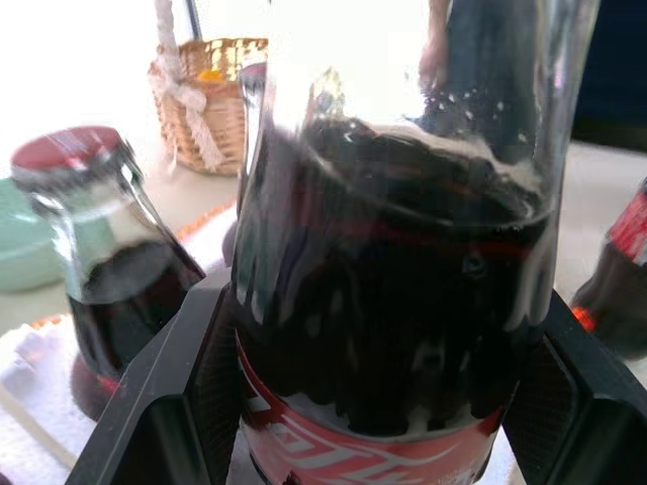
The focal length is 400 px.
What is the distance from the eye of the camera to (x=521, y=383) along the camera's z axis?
0.229 ft

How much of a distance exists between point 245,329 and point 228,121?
406 millimetres

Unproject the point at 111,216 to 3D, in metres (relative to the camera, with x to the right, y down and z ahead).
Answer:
(-0.062, -0.008, 0.117)

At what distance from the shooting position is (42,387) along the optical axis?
0.513ft

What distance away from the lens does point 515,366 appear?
0.207ft

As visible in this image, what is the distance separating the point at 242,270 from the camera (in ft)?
0.211

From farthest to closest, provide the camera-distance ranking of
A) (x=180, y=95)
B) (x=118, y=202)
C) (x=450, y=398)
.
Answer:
1. (x=180, y=95)
2. (x=118, y=202)
3. (x=450, y=398)

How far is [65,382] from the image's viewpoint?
157 millimetres

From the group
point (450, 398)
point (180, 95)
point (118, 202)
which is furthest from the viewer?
point (180, 95)

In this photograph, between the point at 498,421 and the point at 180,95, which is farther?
the point at 180,95

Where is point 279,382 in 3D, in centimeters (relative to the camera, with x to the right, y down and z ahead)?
(-0.7, 2.1, 6.1)

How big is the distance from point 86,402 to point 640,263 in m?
0.290

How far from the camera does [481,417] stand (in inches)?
2.45

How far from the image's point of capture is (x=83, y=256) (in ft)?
0.416

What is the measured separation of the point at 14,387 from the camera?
158 mm

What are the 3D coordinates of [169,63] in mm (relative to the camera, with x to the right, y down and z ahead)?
(-155, -182, 400)

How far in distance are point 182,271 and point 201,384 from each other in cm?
8.8

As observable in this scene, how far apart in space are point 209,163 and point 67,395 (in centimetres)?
34.9

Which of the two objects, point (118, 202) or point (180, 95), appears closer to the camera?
point (118, 202)

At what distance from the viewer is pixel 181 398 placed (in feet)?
0.187

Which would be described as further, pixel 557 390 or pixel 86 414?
pixel 86 414

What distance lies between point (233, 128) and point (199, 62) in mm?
177
